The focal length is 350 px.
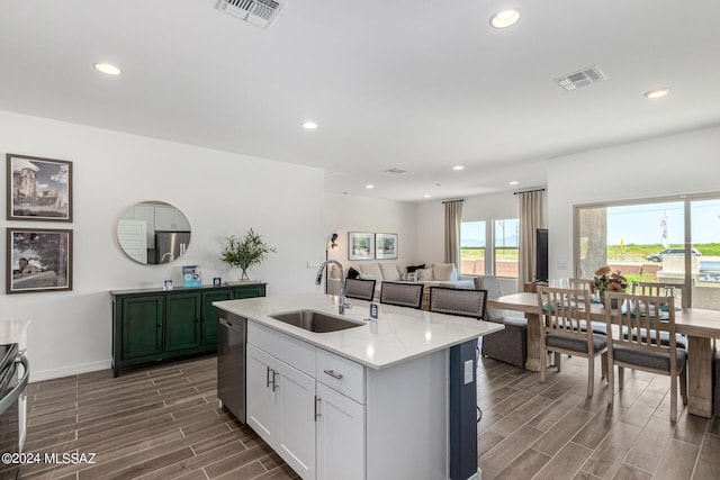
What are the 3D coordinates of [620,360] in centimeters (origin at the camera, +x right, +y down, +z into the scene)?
(226, 104, 304)

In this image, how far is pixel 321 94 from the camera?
9.93 ft

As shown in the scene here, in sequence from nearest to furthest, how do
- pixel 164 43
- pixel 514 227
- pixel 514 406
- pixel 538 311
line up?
1. pixel 164 43
2. pixel 514 406
3. pixel 538 311
4. pixel 514 227

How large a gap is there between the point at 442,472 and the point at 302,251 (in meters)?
4.12

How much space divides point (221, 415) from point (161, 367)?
1.63 metres

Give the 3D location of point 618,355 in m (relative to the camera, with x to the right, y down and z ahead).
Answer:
(2.25, 1.01, 3.06)

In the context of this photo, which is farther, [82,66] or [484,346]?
[484,346]

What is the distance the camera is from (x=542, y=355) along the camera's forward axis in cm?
349

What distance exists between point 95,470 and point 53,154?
10.4 feet

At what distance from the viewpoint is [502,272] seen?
8.45 m

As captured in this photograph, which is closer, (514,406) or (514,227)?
(514,406)

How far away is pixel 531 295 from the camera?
4.39 meters

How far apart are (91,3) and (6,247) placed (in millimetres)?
2846

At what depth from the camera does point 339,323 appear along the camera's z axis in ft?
8.19

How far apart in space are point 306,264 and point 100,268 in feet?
8.84

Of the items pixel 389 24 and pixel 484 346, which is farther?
pixel 484 346

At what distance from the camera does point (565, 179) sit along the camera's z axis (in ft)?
16.6

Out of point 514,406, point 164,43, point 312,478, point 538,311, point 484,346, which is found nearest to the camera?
point 312,478

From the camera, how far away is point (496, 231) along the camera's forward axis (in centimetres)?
858

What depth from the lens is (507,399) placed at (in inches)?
124

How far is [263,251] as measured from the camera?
4.94m

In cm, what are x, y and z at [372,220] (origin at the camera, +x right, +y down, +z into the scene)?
(34, -51, 927)

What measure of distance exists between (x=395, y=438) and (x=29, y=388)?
3.80 m
